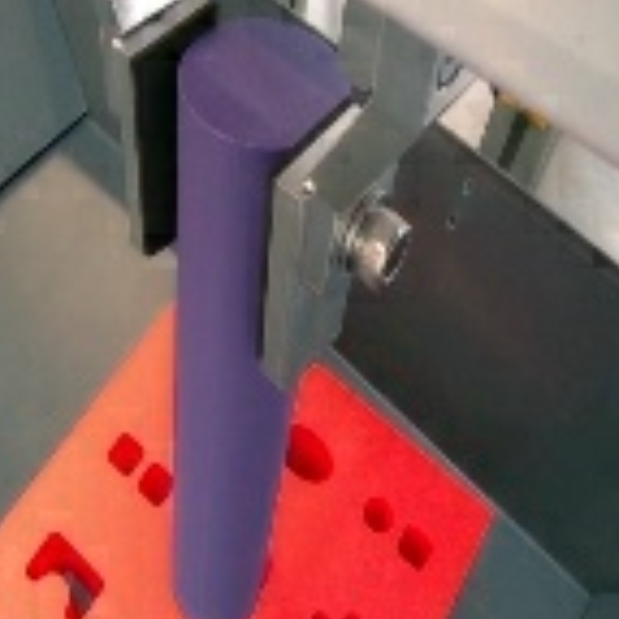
sensor-to-purple peg at <222, 352> distance (millimetres) = 152
point <149, 577> z-depth (millimetres) = 371
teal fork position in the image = no teal fork visible
